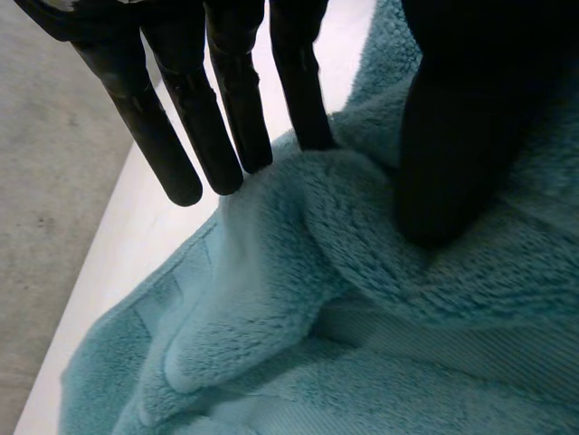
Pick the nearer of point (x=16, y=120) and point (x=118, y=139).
Point (x=16, y=120).

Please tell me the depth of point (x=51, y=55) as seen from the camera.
Approximately 652 mm.

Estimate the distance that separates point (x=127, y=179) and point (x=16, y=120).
Approximately 191 mm.

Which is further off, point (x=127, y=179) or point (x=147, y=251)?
Point (x=127, y=179).

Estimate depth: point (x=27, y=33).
Approximately 636 mm.

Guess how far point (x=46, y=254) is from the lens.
Approximately 521 mm.

